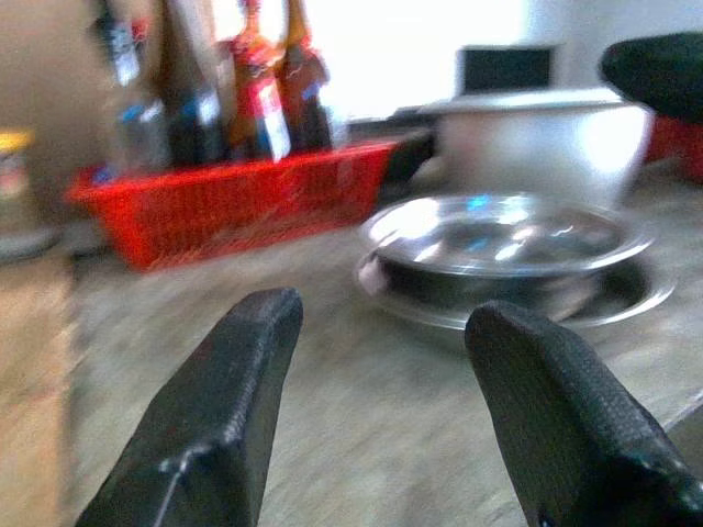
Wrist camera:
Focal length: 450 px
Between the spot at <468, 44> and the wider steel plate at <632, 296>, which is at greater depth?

the spot at <468, 44>

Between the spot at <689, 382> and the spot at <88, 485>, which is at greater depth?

the spot at <689, 382>

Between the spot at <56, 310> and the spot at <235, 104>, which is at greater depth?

the spot at <235, 104>

